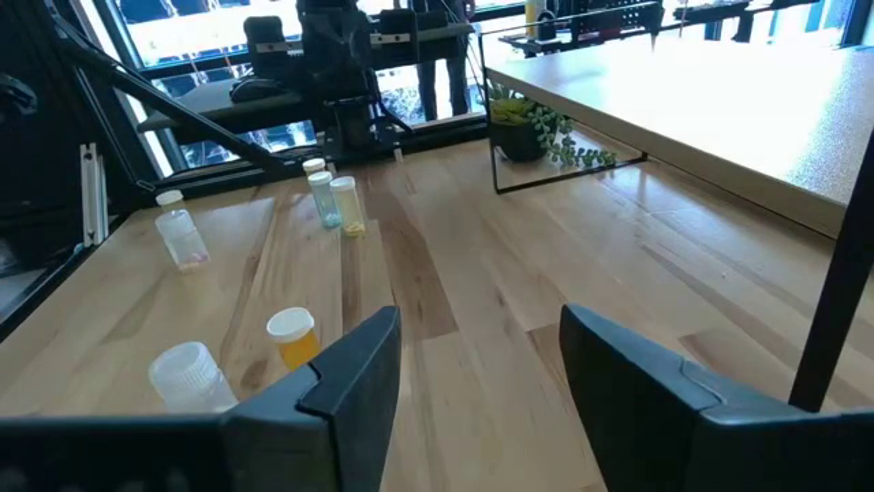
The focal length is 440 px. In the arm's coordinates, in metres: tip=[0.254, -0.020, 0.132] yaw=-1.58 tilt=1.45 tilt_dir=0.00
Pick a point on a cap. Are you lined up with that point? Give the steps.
Cap: pixel (320, 178)
Spot straight below the gripper: below the picture
Error right in the picture ≈ -0.162 m
Error up in the picture ≈ 0.384 m
Picture right, in the arm's axes = (cos(yaw), sin(yaw)) = (cos(-1.58), sin(-1.58)) = (-0.009, -1.000)
Picture up, in the arm's axes = (-sin(yaw), cos(yaw)) = (1.000, -0.009)
Move = error right · picture right + error up · picture up = -0.162 · (-0.009, -1.000) + 0.384 · (1.000, -0.009) = (0.385, 0.159) m
Goal = tip + move = (0.254, -0.020) + (0.385, 0.159) = (0.639, 0.139) m
Distance to move = √(0.385² + 0.159²) = 0.417 m
Lined up (within 0.02 m)? 0.417 ≥ 0.02, so no
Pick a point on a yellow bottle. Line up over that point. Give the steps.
Yellow bottle: pixel (292, 323)
Spot straight below the gripper: below the picture
Error right in the picture ≈ -0.115 m
Error up in the picture ≈ 0.127 m
Picture right, in the arm's axes = (cos(yaw), sin(yaw)) = (cos(-1.58), sin(-1.58)) = (-0.009, -1.000)
Picture up, in the arm's axes = (-sin(yaw), cos(yaw)) = (1.000, -0.009)
Move = error right · picture right + error up · picture up = -0.115 · (-0.009, -1.000) + 0.127 · (1.000, -0.009) = (0.128, 0.114) m
Goal = tip + move = (0.254, -0.020) + (0.128, 0.114) = (0.382, 0.094) m
Distance to move = √(0.128² + 0.114²) = 0.171 m
Lined up already (within 0.02 m)? 0.171 ≥ 0.02, so no
